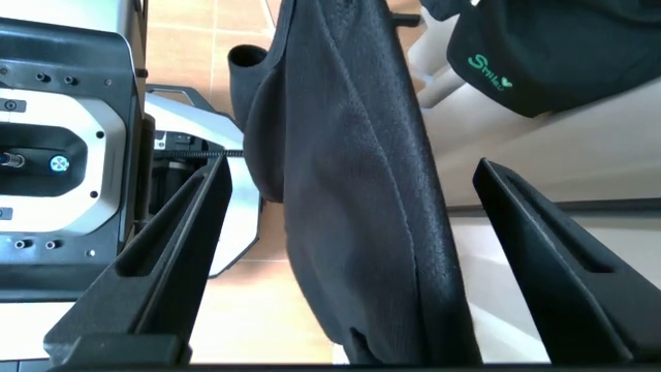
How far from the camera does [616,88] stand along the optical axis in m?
0.47

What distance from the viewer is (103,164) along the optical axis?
333 mm

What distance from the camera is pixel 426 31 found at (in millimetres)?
1186

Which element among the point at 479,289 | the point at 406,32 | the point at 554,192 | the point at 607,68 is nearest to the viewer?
the point at 607,68

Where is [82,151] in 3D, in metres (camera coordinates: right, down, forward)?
(-0.248, -0.036, 0.334)

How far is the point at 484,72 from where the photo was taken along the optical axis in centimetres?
60.3

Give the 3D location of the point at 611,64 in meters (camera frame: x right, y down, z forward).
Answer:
(0.390, -0.167, 0.447)

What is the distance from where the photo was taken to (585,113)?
1.752 ft

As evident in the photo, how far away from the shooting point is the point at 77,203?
324 millimetres

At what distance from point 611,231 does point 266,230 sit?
0.97 metres

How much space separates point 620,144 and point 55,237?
2.368ft

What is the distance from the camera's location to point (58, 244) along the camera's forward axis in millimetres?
330

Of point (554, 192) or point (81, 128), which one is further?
point (554, 192)

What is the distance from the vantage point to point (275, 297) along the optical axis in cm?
120.1

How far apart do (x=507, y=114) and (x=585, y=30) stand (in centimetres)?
31.8

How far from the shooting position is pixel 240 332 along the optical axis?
1175 millimetres

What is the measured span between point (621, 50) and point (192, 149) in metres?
0.94

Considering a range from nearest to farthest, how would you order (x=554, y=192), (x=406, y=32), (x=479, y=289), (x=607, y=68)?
(x=607, y=68) < (x=554, y=192) < (x=479, y=289) < (x=406, y=32)

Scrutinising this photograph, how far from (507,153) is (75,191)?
0.81 meters

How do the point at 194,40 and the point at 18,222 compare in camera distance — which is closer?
the point at 18,222

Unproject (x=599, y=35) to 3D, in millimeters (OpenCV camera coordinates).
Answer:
(368, -204, 441)

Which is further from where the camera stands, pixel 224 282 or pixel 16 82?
pixel 224 282

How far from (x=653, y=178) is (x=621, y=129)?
83 mm
